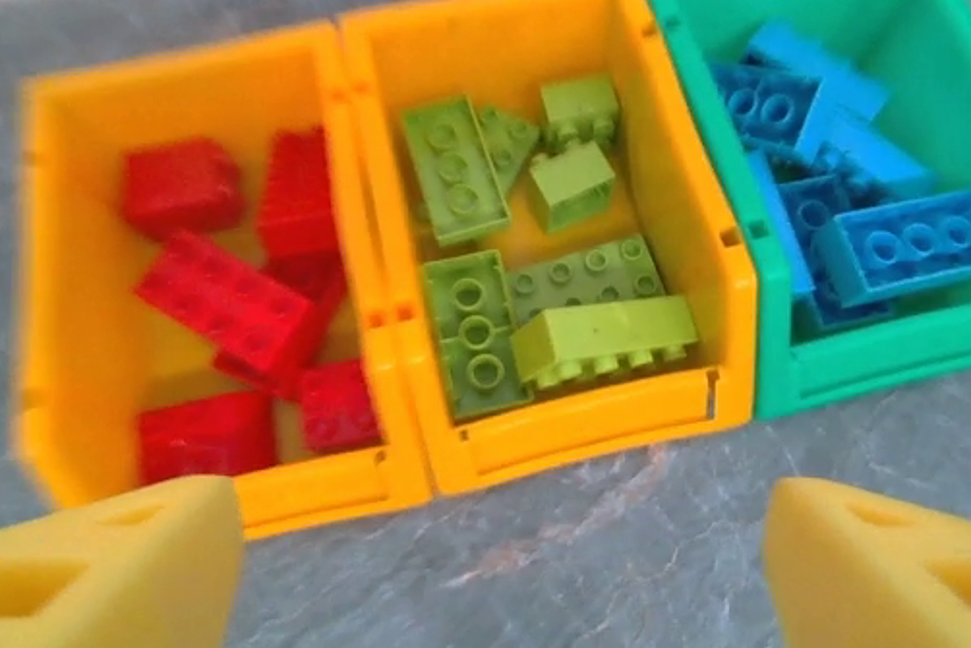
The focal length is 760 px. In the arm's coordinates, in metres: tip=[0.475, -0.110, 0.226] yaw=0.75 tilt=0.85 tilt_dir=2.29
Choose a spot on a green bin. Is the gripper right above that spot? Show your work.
Green bin: pixel (888, 356)
Going straight down, the gripper lands at: (492, 538)
Error right in the picture ≈ 0.146 m
Error up in the picture ≈ 0.060 m
Picture right, in the arm's axes = (cos(yaw), sin(yaw)) = (cos(0.75), sin(0.75)) = (0.732, 0.682)
Picture up, in the arm's axes = (-sin(yaw), cos(yaw)) = (-0.682, 0.732)
Move = error right × picture right + error up × picture up = 0.146 × (0.732, 0.682) + 0.060 × (-0.682, 0.732) = (0.066, 0.143) m
Goal = tip + move = (0.475, -0.110) + (0.066, 0.143) = (0.541, 0.033) m
Length of the move = √(0.066² + 0.143²) = 0.157 m
Lined up (within 0.02 m)? 0.157 ≥ 0.02, so no
